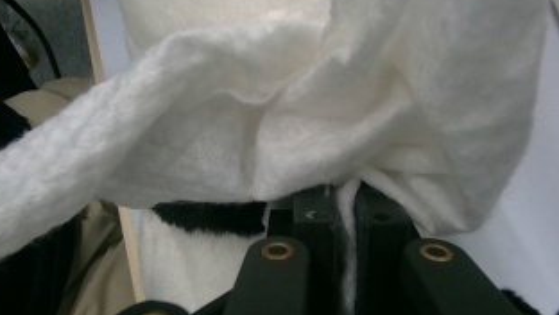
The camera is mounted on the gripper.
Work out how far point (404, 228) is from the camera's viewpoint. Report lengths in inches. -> 3 in
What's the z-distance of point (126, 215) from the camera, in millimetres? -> 261 mm
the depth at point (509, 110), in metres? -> 0.08 m
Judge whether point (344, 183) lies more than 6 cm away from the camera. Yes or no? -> yes
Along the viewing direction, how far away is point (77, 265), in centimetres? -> 36 cm
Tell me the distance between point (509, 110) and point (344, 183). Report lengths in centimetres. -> 4 cm
